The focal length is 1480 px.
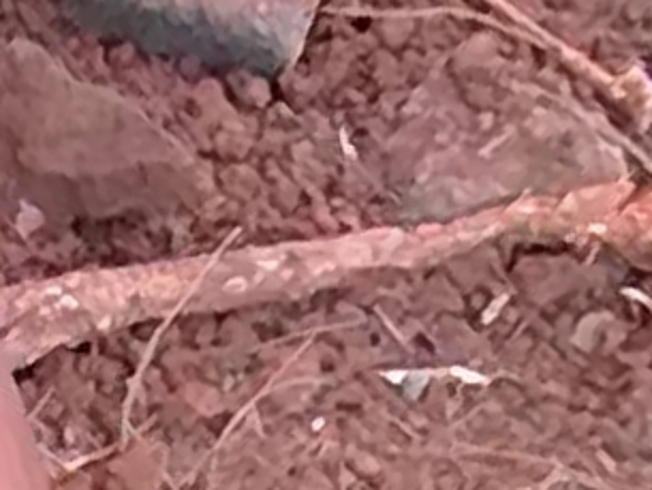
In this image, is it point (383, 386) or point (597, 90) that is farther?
point (597, 90)

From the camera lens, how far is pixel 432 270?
1.851 ft

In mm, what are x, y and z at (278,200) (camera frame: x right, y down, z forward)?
(-18, -17, 558)

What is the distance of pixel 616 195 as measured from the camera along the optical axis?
0.544m

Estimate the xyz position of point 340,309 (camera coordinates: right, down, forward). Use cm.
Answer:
(0.5, 2.3, 53.9)

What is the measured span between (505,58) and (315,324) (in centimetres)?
15.2

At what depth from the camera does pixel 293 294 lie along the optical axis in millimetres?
517

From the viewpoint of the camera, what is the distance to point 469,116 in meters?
0.586

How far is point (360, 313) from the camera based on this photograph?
1.781 ft

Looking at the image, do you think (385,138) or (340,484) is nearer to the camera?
(340,484)

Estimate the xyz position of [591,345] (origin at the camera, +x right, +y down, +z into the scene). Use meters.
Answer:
(0.097, 0.037, 0.561)

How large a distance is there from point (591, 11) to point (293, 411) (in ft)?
0.831

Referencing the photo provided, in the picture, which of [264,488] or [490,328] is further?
[490,328]

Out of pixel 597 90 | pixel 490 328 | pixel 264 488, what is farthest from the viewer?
pixel 597 90

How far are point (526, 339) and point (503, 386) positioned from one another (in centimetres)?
2.2

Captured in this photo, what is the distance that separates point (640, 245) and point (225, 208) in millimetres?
150

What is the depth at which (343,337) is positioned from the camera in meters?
0.539

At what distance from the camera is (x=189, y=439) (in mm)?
495

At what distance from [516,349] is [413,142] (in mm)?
90

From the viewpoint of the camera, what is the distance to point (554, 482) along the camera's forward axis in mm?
523

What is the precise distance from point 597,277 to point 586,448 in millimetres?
72

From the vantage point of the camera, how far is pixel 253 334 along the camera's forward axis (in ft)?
1.702

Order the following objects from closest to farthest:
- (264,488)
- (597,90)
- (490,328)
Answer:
(264,488) → (490,328) → (597,90)
